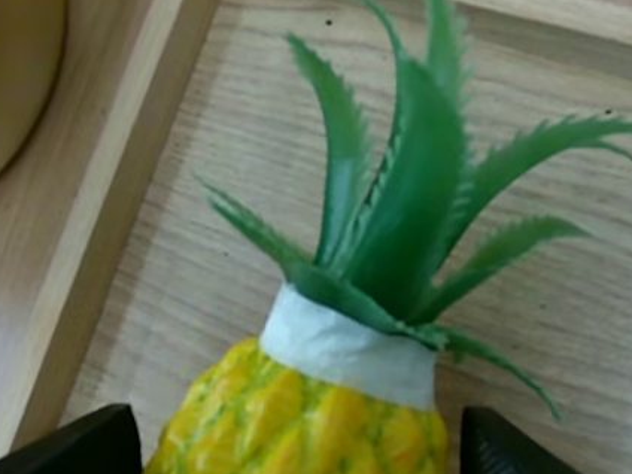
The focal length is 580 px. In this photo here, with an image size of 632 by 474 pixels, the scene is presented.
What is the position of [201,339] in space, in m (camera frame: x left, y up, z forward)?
(0.030, -0.027, 0.156)

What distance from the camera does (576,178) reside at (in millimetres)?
135

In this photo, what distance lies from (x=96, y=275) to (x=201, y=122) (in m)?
0.050

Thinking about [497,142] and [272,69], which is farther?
[272,69]

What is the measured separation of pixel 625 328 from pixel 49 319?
14.1 centimetres

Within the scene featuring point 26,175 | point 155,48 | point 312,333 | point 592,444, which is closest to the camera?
point 312,333

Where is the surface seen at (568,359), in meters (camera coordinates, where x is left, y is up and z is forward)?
(-0.059, -0.029, 0.129)

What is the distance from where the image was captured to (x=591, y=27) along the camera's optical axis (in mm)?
125

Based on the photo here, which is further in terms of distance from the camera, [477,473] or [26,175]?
[26,175]

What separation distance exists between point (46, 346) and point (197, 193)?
5.5cm

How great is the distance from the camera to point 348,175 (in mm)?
102

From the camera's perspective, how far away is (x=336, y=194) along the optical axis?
0.103 metres

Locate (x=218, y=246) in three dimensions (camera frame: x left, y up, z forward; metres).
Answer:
(0.026, -0.003, 0.159)

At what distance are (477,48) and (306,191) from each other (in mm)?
57

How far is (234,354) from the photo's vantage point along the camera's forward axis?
106mm

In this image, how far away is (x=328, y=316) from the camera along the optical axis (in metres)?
0.097

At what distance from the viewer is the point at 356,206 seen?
0.328 ft

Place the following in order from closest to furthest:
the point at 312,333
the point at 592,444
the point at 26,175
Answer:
the point at 312,333 < the point at 592,444 < the point at 26,175

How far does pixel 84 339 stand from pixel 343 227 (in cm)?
9.7

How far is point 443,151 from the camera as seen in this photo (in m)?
0.089

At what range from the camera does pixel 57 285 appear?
0.502 feet

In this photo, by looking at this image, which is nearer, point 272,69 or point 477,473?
point 477,473

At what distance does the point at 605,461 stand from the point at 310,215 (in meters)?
0.093
